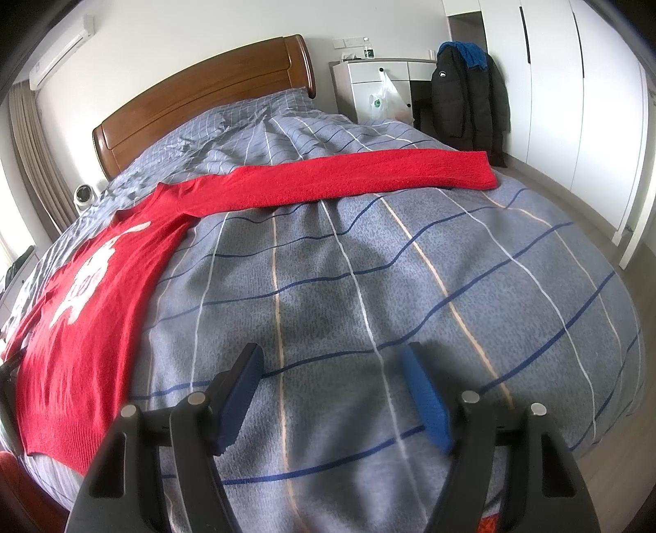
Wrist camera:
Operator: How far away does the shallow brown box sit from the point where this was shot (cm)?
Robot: There isn't a shallow brown box in this view.
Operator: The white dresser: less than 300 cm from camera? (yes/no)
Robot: Yes.
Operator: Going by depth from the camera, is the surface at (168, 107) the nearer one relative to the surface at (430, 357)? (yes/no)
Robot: No.
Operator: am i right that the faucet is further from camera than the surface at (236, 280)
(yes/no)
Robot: I can't find the faucet in this picture.
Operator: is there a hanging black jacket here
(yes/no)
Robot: Yes.
